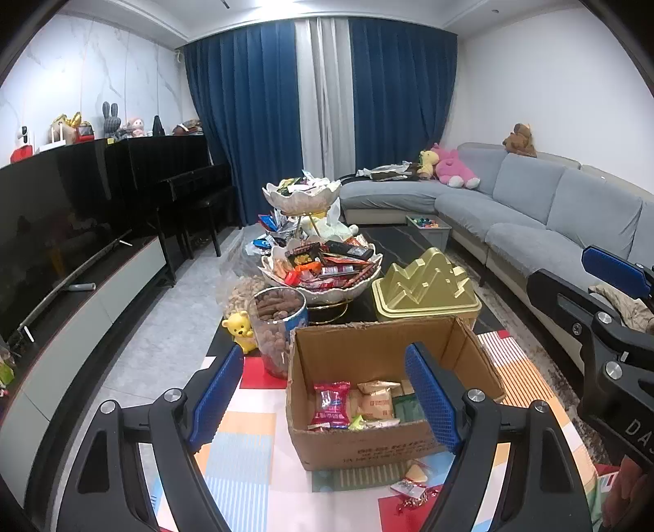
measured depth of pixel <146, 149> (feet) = 4
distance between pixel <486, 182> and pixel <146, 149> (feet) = 9
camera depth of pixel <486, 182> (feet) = 6
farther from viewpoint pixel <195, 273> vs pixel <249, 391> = pixel <195, 273>
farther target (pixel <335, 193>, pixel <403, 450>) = pixel <335, 193>
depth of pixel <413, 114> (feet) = 7
